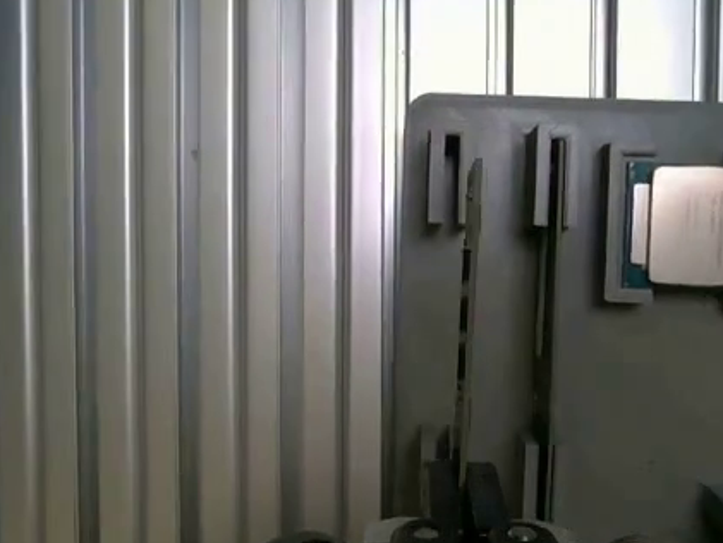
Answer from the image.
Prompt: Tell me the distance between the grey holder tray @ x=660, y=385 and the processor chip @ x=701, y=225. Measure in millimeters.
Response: 61 millimetres

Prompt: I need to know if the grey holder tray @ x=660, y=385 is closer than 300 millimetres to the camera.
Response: yes

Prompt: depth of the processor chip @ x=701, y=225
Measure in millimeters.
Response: 231 millimetres

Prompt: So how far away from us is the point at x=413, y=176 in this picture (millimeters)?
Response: 254 millimetres

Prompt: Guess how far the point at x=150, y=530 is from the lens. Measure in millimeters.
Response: 265 millimetres

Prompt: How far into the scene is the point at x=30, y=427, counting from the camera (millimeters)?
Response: 269 millimetres

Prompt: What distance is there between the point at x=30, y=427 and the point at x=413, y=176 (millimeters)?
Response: 178 millimetres

